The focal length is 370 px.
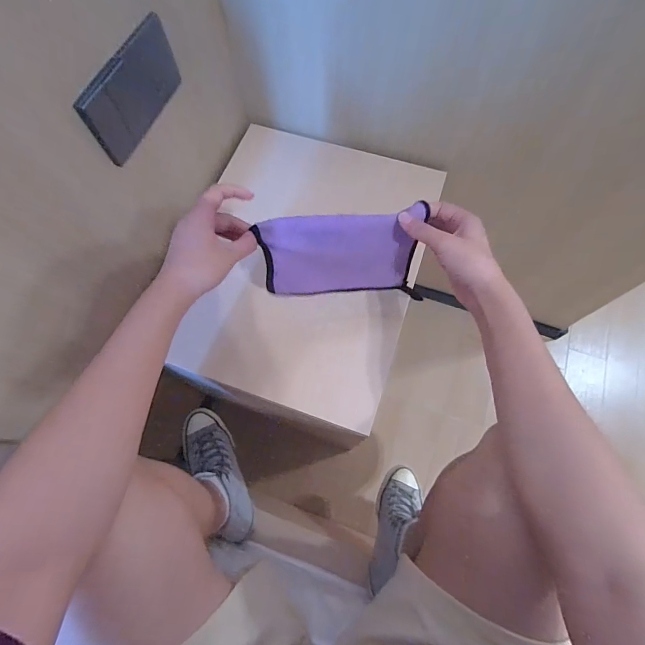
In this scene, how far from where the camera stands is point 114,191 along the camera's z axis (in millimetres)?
478

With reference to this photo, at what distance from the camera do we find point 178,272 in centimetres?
33.7

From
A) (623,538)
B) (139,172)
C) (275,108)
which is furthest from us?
(275,108)

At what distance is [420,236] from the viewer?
0.384m

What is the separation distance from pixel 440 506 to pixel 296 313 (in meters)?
0.341

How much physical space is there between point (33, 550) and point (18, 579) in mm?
15

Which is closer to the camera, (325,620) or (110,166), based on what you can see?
(110,166)

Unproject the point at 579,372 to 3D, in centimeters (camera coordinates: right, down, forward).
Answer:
(75.3, 14.7, 108.1)

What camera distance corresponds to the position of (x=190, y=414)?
2.461 ft

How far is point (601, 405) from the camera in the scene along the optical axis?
3.481 feet

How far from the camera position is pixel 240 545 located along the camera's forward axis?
622 millimetres

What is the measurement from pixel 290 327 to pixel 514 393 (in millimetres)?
356

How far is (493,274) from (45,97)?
46.6 cm

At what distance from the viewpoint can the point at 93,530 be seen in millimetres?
255

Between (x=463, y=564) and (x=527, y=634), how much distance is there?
6.6cm

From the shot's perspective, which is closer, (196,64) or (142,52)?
(142,52)

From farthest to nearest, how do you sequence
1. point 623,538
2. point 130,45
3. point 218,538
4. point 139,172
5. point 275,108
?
point 275,108 → point 218,538 → point 139,172 → point 130,45 → point 623,538

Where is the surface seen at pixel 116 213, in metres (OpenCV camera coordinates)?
(-0.276, -0.146, 0.493)

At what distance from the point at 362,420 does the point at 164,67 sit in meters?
0.550

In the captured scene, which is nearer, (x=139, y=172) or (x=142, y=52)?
(x=142, y=52)

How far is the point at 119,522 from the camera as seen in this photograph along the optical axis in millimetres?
279

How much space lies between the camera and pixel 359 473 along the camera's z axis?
101.9cm

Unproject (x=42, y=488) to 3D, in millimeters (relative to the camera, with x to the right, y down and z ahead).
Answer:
(-183, 108, 241)
